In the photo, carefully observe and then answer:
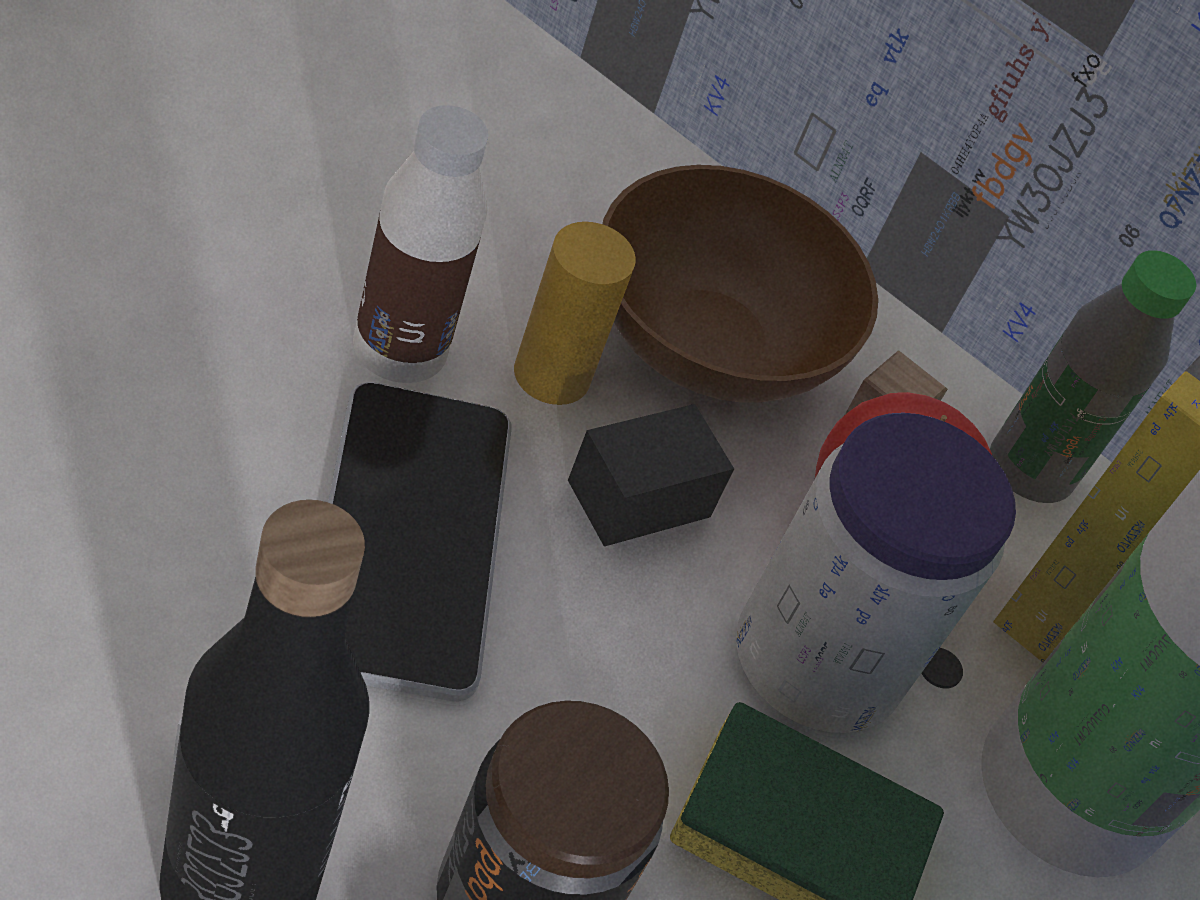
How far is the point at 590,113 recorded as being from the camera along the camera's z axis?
104.2cm

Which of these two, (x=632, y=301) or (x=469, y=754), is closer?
(x=469, y=754)

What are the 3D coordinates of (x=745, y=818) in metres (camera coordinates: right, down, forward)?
(0.059, 0.150, 0.763)

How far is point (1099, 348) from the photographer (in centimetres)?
86.7

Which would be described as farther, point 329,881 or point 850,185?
point 850,185

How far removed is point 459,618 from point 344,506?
0.243 ft

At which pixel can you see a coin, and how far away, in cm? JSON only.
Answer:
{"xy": [943, 670], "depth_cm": 86.2}

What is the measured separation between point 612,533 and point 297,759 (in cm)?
28.6

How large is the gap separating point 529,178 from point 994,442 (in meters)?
0.280

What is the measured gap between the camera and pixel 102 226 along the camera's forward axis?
906 mm

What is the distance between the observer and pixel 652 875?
76.5 centimetres

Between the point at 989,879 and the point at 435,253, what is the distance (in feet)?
1.184

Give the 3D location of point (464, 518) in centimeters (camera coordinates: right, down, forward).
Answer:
(-6.1, 3.1, 84.1)

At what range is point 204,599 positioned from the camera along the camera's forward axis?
793mm

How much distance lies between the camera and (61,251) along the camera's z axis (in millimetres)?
890

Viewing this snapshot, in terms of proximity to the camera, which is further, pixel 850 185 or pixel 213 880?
pixel 850 185

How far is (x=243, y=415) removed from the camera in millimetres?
857

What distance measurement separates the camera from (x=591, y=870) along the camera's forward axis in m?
0.651

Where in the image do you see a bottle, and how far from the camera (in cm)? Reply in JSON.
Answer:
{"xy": [1093, 379], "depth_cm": 87.5}
